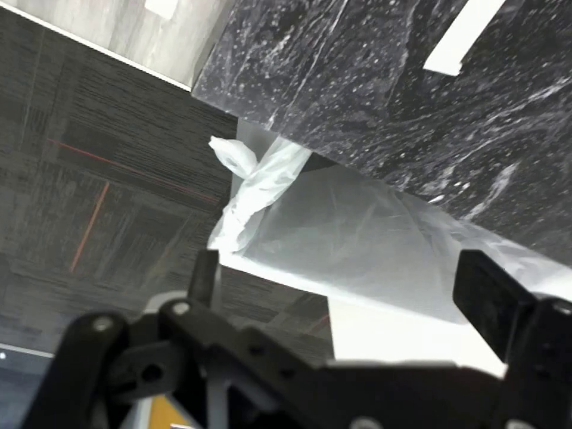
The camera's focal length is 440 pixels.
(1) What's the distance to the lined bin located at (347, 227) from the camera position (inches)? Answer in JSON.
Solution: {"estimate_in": 28.6}
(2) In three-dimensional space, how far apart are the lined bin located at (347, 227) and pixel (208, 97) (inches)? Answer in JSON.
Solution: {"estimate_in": 17.9}
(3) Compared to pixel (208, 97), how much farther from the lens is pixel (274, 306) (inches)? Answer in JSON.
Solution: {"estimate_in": 90.8}
